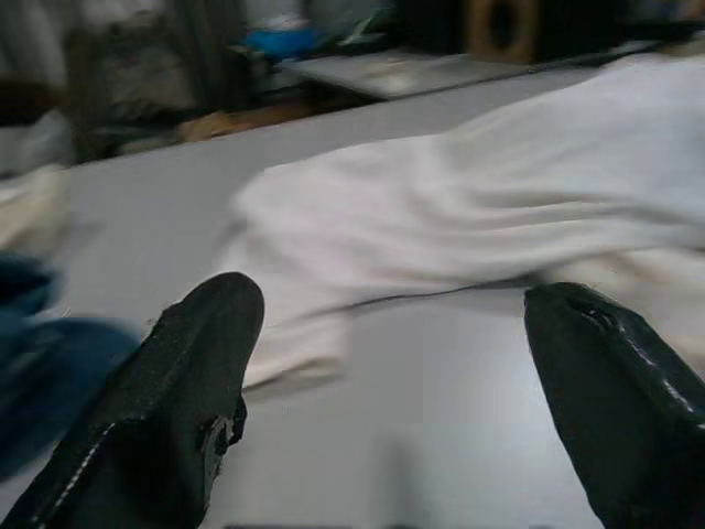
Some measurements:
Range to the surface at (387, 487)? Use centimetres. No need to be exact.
20 cm.
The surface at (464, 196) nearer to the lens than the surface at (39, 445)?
No.
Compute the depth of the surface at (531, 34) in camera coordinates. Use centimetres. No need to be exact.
94 cm.
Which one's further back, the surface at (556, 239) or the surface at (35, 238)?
The surface at (35, 238).
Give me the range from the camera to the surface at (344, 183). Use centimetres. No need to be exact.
44 cm.
